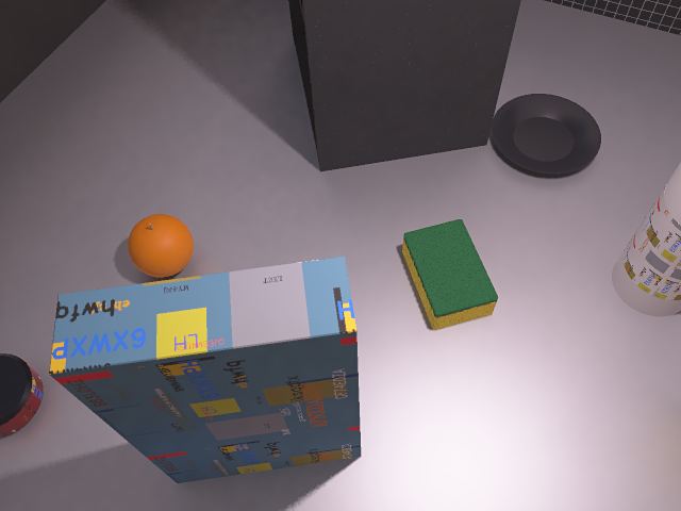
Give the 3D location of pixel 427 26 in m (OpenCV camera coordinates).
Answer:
(0.092, -0.244, 0.672)

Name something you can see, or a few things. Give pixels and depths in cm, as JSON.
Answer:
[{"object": "box", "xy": [219, 367], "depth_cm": 40.7}, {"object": "sponge", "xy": [448, 274], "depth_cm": 70.9}, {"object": "plate", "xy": [546, 133], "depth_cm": 85.9}]

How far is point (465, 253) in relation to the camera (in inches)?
28.42

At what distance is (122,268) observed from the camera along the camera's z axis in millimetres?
775

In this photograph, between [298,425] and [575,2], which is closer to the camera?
[298,425]

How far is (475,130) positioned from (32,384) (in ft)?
1.990

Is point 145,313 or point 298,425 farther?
point 298,425

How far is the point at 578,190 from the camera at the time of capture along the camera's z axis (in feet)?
2.664

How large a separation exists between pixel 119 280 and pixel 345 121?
335 millimetres

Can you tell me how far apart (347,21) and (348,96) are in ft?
0.339

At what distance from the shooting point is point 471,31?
688 millimetres

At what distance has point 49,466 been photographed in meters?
0.652

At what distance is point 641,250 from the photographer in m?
0.664

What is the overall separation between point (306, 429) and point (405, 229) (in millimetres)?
326

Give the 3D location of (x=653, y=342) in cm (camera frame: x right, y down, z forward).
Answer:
(34.7, 9.6, 69.9)

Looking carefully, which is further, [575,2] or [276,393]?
[575,2]

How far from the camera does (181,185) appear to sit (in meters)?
0.840

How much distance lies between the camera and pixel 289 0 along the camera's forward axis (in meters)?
0.913
